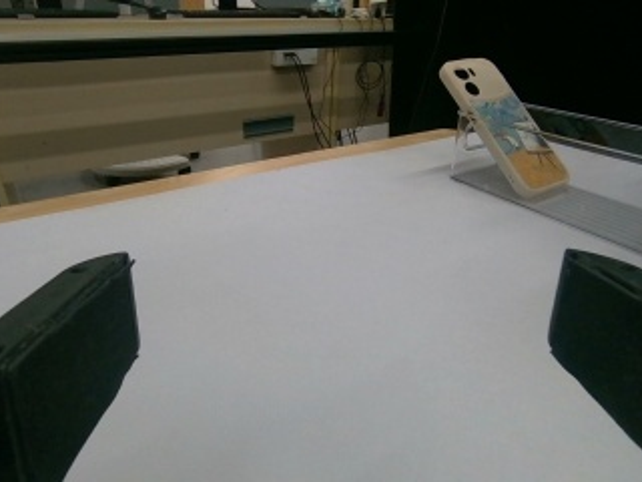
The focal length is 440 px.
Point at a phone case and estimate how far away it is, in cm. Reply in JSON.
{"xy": [528, 161], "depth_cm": 43.2}
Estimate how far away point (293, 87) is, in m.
1.62
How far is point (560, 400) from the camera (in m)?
0.21
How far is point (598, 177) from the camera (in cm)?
42.8
